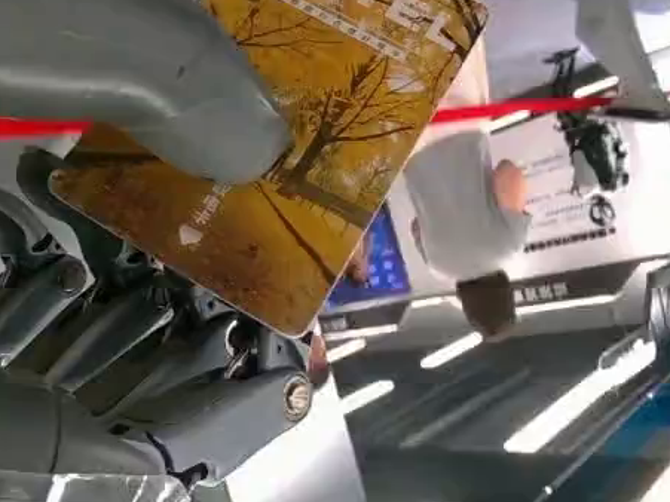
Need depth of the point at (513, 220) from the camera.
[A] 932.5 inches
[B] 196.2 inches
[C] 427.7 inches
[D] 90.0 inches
D
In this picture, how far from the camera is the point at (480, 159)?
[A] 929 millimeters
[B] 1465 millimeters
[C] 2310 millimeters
C
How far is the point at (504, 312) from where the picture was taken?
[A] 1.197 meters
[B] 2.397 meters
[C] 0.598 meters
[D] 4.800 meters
B
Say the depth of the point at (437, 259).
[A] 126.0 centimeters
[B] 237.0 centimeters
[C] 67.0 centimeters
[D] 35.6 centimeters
B
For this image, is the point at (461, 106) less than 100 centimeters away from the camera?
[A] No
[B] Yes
A
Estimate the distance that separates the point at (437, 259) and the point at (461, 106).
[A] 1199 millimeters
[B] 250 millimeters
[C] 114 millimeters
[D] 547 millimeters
D
